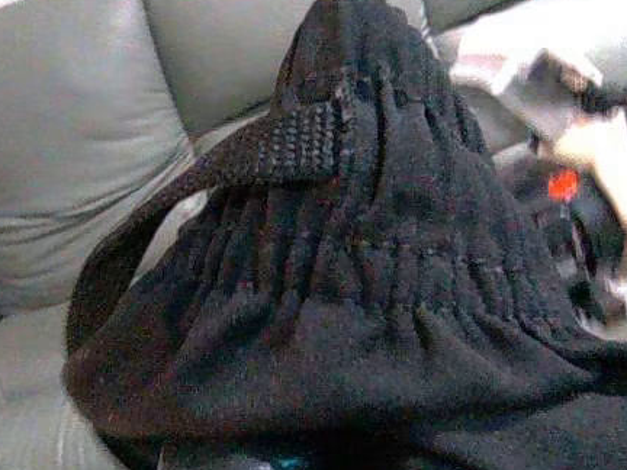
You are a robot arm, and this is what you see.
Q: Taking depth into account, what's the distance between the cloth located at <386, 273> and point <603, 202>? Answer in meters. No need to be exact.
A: 0.19
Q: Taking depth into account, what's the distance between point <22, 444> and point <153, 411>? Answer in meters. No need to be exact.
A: 0.83
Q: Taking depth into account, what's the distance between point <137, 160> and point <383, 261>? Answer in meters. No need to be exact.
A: 1.05
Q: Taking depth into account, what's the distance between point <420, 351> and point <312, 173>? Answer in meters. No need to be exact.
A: 0.03
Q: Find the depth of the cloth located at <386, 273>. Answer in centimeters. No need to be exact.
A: 7
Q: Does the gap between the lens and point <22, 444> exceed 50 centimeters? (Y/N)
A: Y
